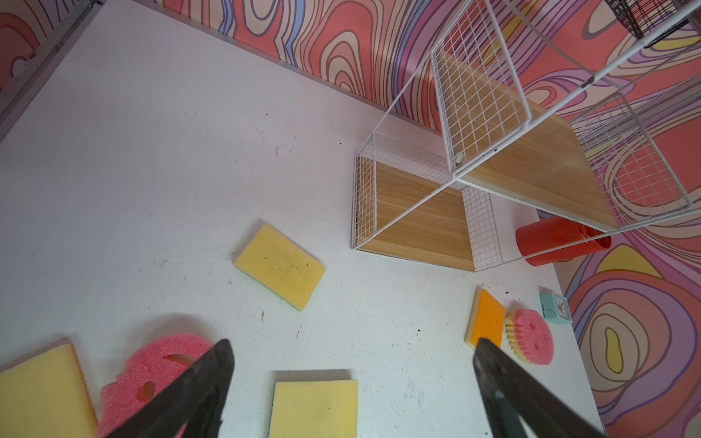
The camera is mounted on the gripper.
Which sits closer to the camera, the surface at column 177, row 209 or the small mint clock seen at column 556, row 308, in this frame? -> It looks like the surface at column 177, row 209 is nearer.
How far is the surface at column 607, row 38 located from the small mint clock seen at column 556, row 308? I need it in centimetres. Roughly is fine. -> ~56 centimetres
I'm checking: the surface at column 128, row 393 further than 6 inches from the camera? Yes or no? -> yes
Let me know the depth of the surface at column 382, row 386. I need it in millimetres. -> 376 millimetres.
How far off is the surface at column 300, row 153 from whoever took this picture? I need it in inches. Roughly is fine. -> About 18 inches.
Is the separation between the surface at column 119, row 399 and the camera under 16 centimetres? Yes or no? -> no
